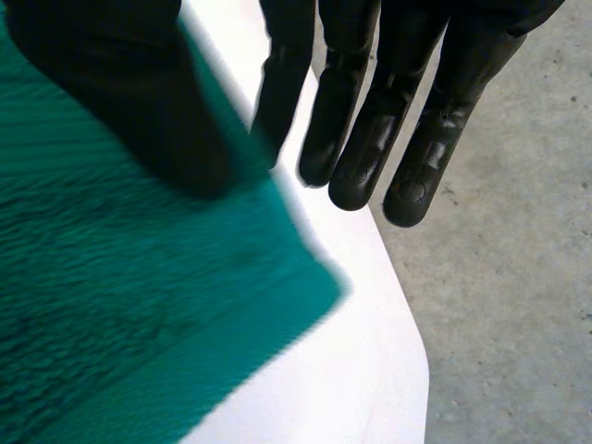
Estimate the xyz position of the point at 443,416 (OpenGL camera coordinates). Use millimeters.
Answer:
(238, -312, -569)

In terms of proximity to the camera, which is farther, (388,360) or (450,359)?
(450,359)

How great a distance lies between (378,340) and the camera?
1.265 feet

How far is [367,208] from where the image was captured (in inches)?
20.29

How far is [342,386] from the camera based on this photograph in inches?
11.18

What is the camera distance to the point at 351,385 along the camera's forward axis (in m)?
0.299

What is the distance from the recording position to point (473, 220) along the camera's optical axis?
18.72 inches

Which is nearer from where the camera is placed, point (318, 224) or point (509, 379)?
point (318, 224)

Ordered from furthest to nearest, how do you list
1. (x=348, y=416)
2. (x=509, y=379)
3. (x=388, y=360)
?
(x=509, y=379) → (x=388, y=360) → (x=348, y=416)

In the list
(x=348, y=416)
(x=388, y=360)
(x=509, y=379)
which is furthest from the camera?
(x=509, y=379)

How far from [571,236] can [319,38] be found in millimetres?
403

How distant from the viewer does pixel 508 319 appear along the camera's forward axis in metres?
0.492

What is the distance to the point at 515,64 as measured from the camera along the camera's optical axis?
0.412 metres

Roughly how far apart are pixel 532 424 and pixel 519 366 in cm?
9.4

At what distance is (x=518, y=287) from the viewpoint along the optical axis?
1.561 ft

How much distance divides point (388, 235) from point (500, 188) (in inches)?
6.08

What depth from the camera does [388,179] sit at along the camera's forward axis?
0.504 meters

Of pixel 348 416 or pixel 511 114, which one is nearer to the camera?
pixel 348 416

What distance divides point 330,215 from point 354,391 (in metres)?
0.171

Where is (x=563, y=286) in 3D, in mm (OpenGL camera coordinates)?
(342, -85, -455)

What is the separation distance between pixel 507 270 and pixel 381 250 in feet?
0.537

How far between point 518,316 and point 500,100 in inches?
11.19

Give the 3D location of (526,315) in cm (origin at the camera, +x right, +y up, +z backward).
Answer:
(31.2, -12.9, -48.1)
